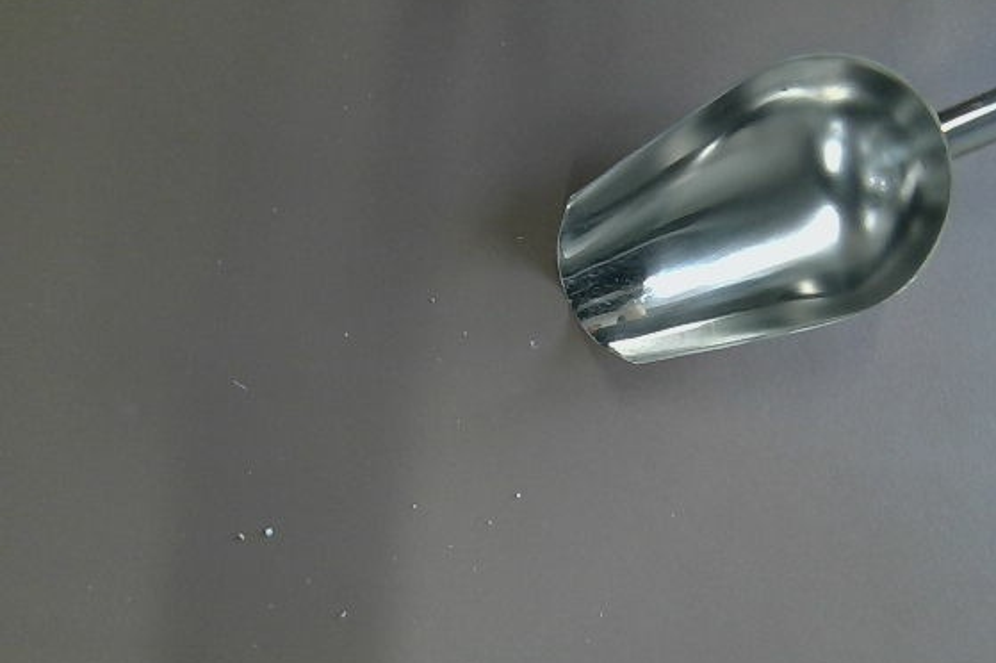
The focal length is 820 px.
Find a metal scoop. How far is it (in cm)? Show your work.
Location: (758, 216)
Opposite edges: (803, 57), (907, 282)
Apparent size = sqrt((907 - 803)**2 + (282 - 57)**2) = 248 px
True size ~ 9.2 cm
Depth = focal length * true size / apparent size = 820 * 9.2 / 248 = 30.4 cm
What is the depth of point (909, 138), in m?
0.302
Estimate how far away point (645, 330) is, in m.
0.330
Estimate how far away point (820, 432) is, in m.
0.349
